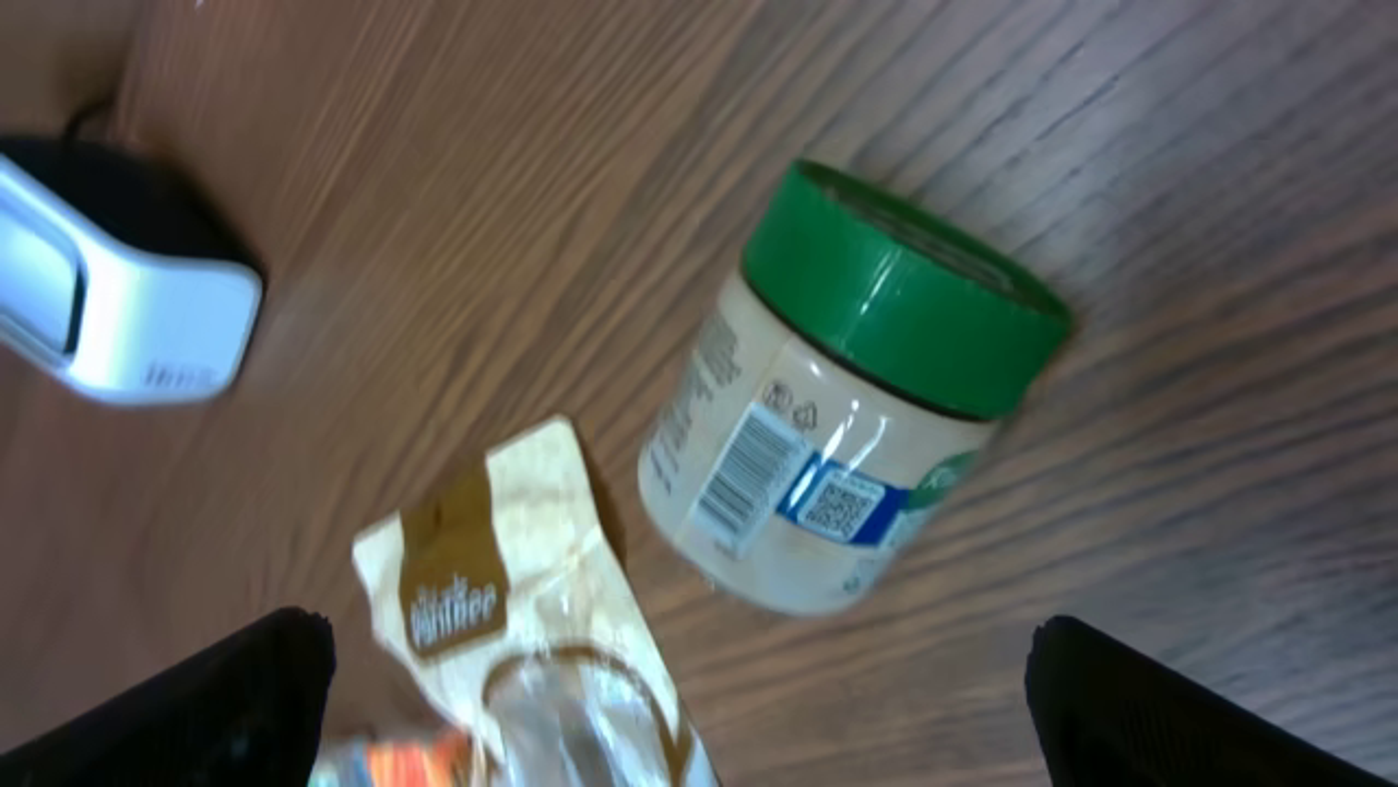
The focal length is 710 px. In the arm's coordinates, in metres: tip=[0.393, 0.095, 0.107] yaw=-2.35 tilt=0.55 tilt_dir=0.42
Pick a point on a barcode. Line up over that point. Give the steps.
Barcode: pixel (765, 455)
Spot straight below the gripper: (830, 511)
Error right in the image ≈ -0.013 m
Error up in the image ≈ 0.011 m
Image right, in the arm's axes = (cos(yaw), sin(yaw)) = (cos(-2.35), sin(-2.35)) = (-0.703, -0.711)
Image up, in the arm's axes = (-sin(yaw), cos(yaw)) = (0.711, -0.703)
Move = error right · image right + error up · image up = -0.013 · (-0.703, -0.711) + 0.011 · (0.711, -0.703) = (0.017, 0.002) m
New position = tip + move = (0.393, 0.095) + (0.017, 0.002) = (0.410, 0.097) m
Distance to move = √(0.017² + 0.002²) = 0.017 m
Lined up to begin with (within 0.02 m)? 0.017 < 0.02, so yes
